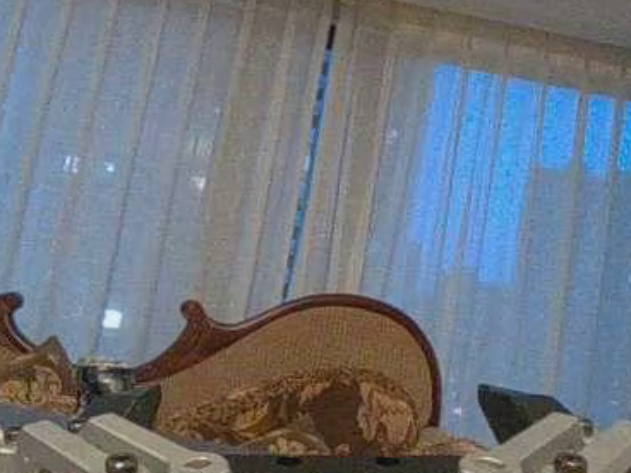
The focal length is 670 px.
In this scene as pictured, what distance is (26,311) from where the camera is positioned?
8.849 feet

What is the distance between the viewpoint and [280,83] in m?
2.866

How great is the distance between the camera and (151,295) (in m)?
2.761

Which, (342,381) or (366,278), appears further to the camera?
(366,278)

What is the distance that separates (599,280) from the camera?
9.532 feet

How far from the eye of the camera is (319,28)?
2.912 metres

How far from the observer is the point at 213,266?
2.790 m

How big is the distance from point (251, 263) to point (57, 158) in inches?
36.39

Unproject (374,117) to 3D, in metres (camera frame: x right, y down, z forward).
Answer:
(0.253, -0.517, 2.924)

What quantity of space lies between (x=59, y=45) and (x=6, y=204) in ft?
2.333

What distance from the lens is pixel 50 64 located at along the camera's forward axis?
278.9 cm

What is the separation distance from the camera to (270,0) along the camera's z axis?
289.3 centimetres

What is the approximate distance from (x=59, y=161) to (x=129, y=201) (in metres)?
0.338

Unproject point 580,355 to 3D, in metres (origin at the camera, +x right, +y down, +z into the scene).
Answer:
(1.109, 0.500, 2.845)

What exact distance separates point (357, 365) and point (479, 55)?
1.634 meters

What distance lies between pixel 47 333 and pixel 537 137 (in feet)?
7.366

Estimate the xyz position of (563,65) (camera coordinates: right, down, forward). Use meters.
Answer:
(1.099, -0.760, 3.025)

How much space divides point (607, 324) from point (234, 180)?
5.553 feet

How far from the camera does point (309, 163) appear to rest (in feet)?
9.403

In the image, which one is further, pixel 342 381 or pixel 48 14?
pixel 48 14

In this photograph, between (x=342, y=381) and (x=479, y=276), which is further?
(x=479, y=276)
